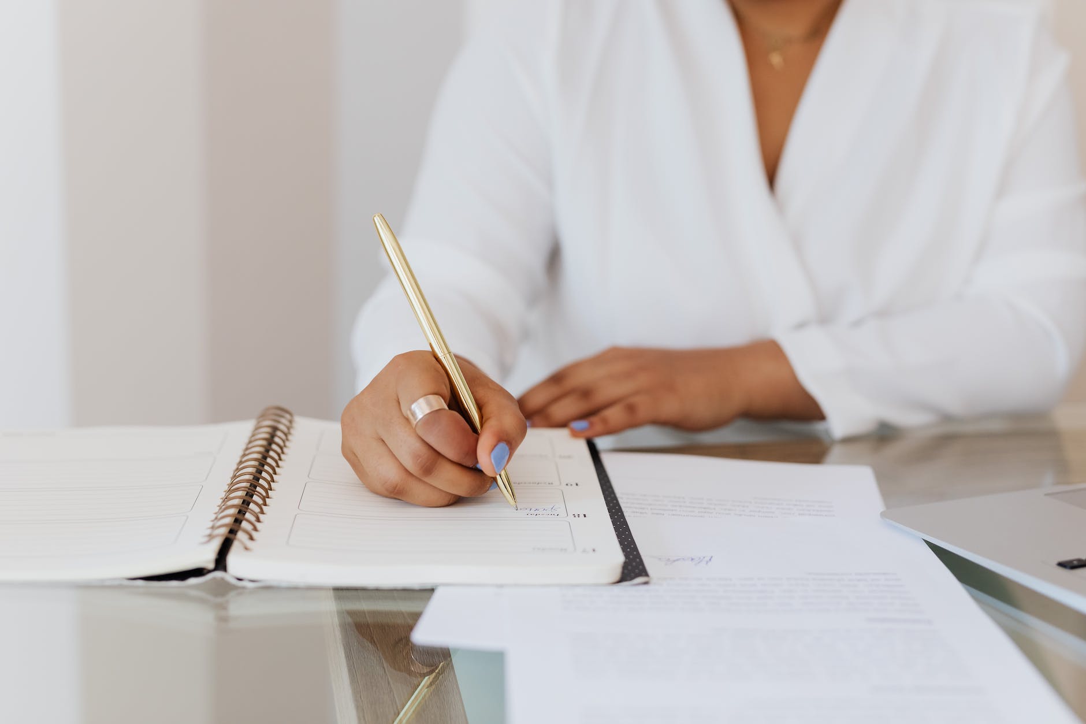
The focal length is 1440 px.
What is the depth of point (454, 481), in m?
0.635
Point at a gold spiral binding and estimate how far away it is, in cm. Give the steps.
Position in the image: (252, 481)
Edges: (222, 553), (282, 408)
Size in pixels = sqrt((282 - 222)**2 + (553 - 408)**2) = 157 px
True size ~ 7.1 cm
Depth = focal length * true size / size in pixels = 1440 * 7.1 / 157 = 65.1 cm
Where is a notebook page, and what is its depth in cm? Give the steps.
Position in the image: (432, 539)
Edges: (230, 552), (608, 523)
Size in pixels = sqrt((608 - 230)**2 + (552 - 523)**2) = 379 px
True size ~ 16.3 cm
Depth = focal length * true size / size in pixels = 1440 * 16.3 / 379 = 61.9 cm
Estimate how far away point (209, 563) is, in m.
0.574
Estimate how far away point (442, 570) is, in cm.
57.9
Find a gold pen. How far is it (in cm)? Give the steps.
Position in the image: (434, 338)
Edges: (376, 214), (515, 505)
Size in pixels = sqrt((515 - 376)**2 + (505 - 214)**2) = 322 px
True size ~ 14.3 cm
Depth = focal length * true size / size in pixels = 1440 * 14.3 / 322 = 64.0 cm
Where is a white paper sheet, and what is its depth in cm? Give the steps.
Position in the image: (770, 638)
Edges: (509, 634), (1022, 656)
Size in pixels = sqrt((1022 - 509)**2 + (656 - 634)**2) = 513 px
True size ~ 19.5 cm
Depth = focal length * true size / size in pixels = 1440 * 19.5 / 513 = 54.7 cm
